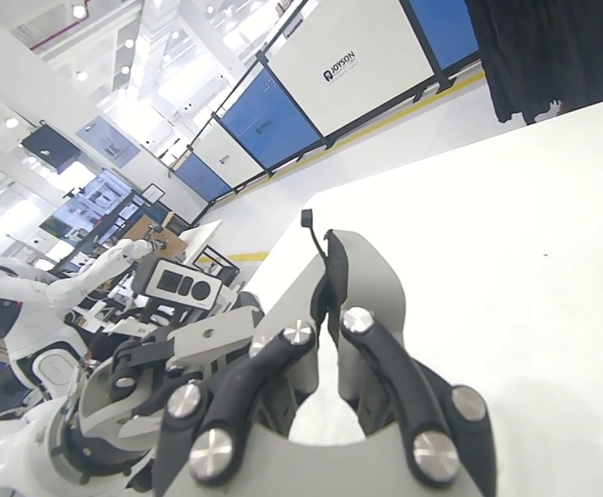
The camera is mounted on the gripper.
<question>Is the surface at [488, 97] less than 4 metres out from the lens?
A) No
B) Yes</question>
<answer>B</answer>
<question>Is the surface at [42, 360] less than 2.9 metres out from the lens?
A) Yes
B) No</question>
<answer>A</answer>
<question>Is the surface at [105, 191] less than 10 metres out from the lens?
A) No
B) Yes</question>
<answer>B</answer>
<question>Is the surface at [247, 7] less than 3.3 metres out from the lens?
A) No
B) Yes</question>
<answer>A</answer>
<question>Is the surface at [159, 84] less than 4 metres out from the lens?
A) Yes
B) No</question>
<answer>B</answer>
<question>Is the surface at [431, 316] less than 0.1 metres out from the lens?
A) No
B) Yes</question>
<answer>A</answer>
